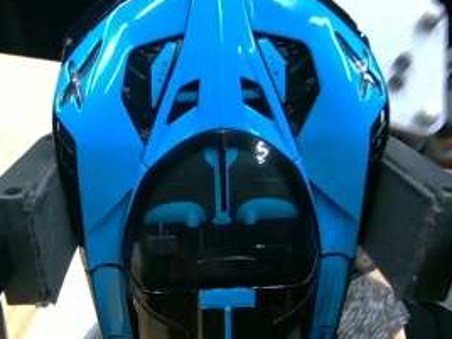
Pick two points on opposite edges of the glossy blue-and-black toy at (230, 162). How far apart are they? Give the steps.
True size: about 6.9 cm
Endpoints: (59, 162), (376, 162)
Size in pixels = 376 - 59 = 317 px
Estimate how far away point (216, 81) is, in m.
0.071
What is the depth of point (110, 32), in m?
0.071
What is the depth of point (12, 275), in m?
0.077
